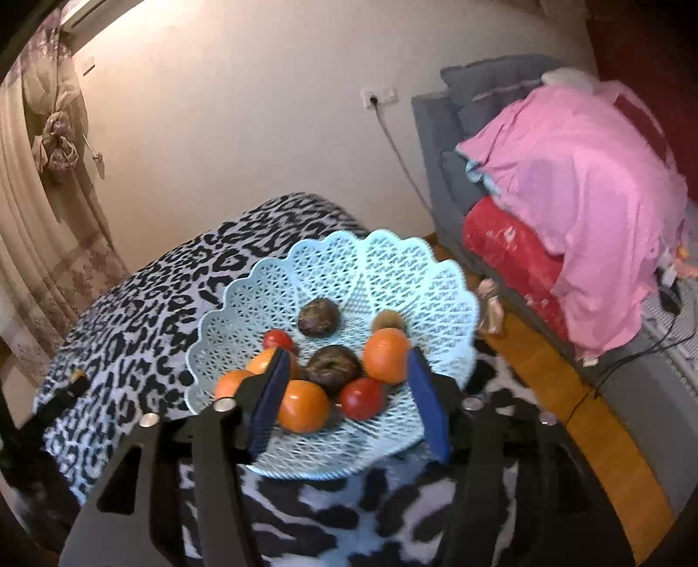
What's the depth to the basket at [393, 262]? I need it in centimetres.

23.6 centimetres

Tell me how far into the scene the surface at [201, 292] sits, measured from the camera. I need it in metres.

0.347 metres

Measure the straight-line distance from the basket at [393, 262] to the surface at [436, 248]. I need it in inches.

53.8 inches

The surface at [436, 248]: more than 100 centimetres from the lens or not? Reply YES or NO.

YES

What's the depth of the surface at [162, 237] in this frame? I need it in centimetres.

109.9 centimetres

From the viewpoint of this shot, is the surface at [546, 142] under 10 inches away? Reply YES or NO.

NO

